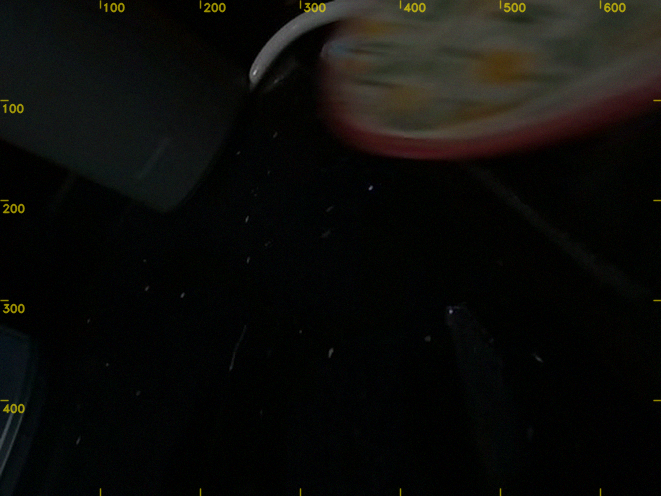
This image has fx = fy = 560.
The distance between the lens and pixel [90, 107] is 30 centimeters.
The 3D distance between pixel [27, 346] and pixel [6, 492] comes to 10 centimeters.
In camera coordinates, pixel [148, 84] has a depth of 30 centimeters.
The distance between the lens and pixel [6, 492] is 35 centimeters.
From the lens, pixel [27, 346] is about 40 centimeters away.
